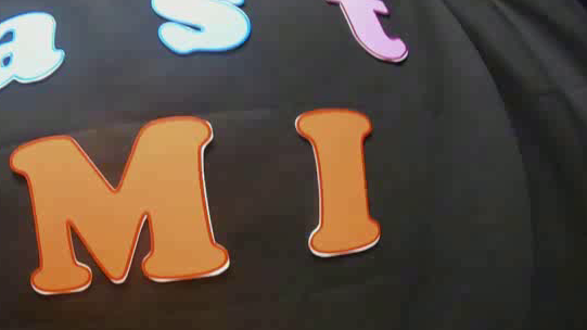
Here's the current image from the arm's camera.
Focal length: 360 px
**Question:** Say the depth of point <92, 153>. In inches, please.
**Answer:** 20.6 inches.

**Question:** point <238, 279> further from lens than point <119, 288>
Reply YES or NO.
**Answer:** YES.

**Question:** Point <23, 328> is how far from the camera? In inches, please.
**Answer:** 16.2 inches.

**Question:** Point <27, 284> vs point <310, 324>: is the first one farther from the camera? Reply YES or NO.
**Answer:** NO.

